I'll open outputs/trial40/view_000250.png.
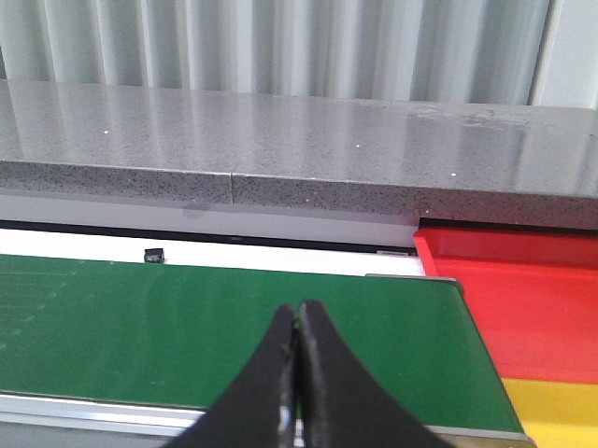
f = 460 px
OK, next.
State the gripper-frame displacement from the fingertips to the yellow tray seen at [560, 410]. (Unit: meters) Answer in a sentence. Your fingertips get to the yellow tray seen at [560, 410] if you move the hand 0.186 metres to the right, 0.179 metres down and 0.166 metres forward.
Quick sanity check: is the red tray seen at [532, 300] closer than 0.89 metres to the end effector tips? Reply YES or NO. YES
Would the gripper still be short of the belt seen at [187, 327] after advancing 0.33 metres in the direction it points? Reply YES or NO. NO
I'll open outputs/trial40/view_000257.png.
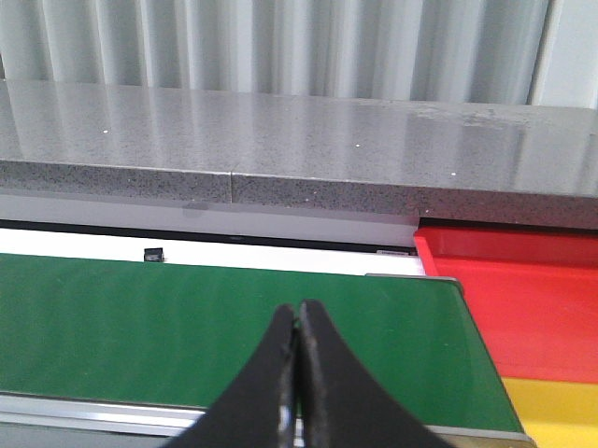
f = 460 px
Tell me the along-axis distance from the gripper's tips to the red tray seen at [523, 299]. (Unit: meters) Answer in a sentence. Along the gripper's pointing direction, the red tray seen at [523, 299] lies ahead of the fingertips by 0.328 metres.
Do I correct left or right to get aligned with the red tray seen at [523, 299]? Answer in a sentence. From the hand's current position, the red tray seen at [523, 299] is to the right.
